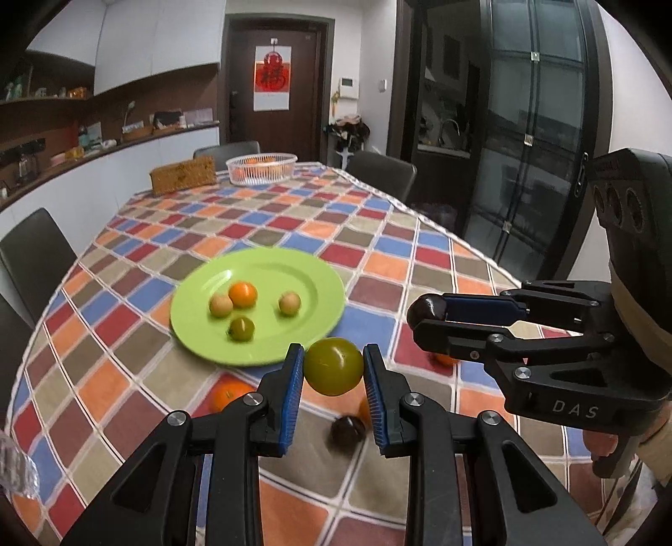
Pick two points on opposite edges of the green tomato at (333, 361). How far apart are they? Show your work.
Real size: about 2.8 cm
Opposite edges: (333, 337), (333, 397)
Apparent size = 397 - 337 = 60 px
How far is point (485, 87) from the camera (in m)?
0.95
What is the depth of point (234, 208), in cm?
61.0
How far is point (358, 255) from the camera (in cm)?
43.6
